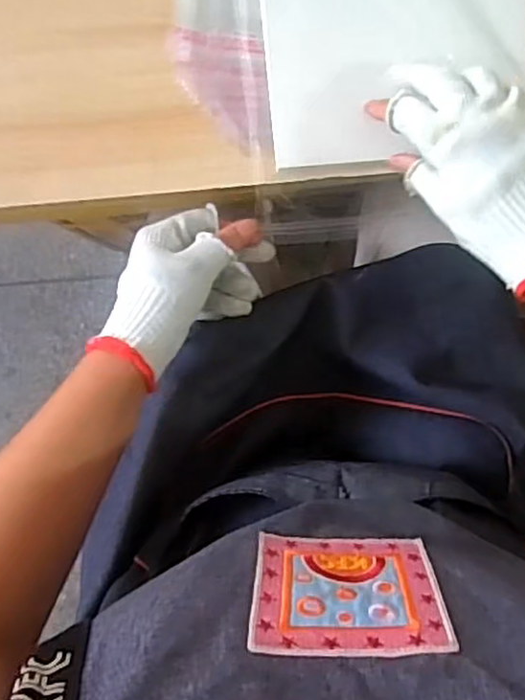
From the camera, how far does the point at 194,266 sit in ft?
1.421

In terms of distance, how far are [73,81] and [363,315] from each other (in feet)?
0.891

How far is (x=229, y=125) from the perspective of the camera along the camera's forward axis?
1.509 ft

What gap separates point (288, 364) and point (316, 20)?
0.833 ft

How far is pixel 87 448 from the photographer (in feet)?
1.333

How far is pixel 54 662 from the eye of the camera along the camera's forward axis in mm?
267

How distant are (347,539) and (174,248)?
0.231 m

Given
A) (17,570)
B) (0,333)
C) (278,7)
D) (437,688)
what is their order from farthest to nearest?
(0,333), (278,7), (17,570), (437,688)

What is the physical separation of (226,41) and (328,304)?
8.04 inches

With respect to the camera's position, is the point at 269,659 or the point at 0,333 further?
the point at 0,333

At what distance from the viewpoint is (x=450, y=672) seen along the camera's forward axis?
0.245 meters

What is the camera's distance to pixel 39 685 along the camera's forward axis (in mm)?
253

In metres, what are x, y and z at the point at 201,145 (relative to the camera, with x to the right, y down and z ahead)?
(-0.043, -0.146, 0.462)

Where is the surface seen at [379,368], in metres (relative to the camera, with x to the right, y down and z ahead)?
(0.089, 0.013, 0.494)

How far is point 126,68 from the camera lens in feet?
1.538

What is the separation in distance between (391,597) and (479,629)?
0.125 ft

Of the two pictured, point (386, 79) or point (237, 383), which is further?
point (237, 383)

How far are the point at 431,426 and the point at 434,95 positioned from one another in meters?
0.242

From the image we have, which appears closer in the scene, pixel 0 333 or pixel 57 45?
pixel 57 45

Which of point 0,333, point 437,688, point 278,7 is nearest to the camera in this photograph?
point 437,688

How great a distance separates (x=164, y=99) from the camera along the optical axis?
1.522ft

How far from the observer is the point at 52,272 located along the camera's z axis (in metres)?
1.305

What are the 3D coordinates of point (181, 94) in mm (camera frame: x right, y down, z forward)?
(-57, -182, 462)
